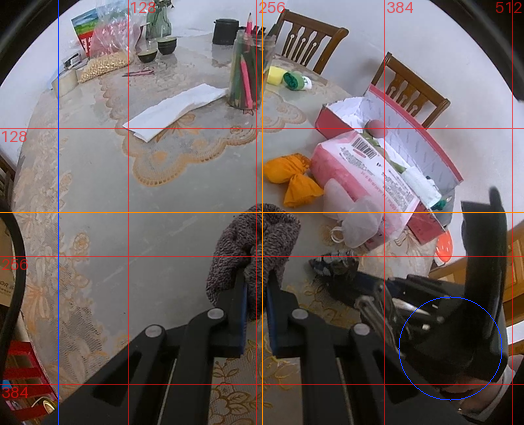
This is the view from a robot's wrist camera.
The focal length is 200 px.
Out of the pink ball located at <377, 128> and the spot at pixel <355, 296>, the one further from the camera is the pink ball located at <377, 128>.
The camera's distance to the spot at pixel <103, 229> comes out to 18 cm.
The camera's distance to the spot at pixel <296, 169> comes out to 22 cm.
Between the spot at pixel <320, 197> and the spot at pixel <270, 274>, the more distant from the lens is the spot at pixel <320, 197>.
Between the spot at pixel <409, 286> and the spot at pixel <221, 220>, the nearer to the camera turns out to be the spot at pixel <409, 286>.
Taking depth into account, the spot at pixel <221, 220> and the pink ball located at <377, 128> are 36 cm apart.
